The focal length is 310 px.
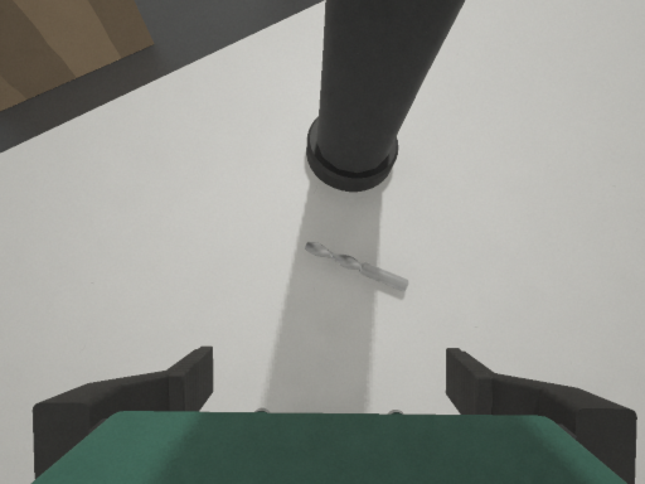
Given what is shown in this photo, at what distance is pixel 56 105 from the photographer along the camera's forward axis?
120.9cm

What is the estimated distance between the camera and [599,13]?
0.42 meters

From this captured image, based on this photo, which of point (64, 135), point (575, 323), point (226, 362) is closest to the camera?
point (226, 362)

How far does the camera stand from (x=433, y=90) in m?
0.35

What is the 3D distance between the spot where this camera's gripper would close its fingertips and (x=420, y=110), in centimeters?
30.8

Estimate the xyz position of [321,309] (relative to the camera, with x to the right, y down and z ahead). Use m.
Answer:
(-0.001, 0.057, 0.257)

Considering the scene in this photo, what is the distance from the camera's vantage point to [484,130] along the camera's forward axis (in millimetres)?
336

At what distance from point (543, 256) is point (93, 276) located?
0.40 metres

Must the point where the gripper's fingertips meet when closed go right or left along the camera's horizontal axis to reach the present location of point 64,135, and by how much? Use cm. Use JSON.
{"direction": "left", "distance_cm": 25.1}

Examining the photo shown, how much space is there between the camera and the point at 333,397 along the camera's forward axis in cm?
23.5

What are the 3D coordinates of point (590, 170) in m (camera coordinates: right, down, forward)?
(0.287, -0.076, 0.328)

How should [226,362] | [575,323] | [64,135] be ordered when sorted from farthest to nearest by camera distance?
1. [64,135]
2. [575,323]
3. [226,362]

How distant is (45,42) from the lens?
110.8 centimetres

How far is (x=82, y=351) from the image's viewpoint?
233mm

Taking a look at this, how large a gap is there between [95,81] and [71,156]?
133.6 cm

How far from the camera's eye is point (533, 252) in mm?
290

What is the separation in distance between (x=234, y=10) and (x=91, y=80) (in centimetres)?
72.0

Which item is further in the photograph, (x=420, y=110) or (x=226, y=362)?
(x=420, y=110)

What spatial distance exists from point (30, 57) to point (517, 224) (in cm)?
163.2

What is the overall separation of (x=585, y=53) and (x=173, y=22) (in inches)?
64.44

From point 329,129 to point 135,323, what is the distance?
0.715 ft

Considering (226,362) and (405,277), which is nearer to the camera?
(226,362)

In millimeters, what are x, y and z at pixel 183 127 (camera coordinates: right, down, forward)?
(-140, -115, 308)

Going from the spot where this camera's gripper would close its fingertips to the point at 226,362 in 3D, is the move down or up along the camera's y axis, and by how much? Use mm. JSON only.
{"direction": "down", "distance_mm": 39}

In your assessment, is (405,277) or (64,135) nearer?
(405,277)

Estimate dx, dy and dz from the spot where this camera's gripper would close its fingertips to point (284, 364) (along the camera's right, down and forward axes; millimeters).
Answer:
(-33, 42, 110)

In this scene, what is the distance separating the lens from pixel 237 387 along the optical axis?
233 mm
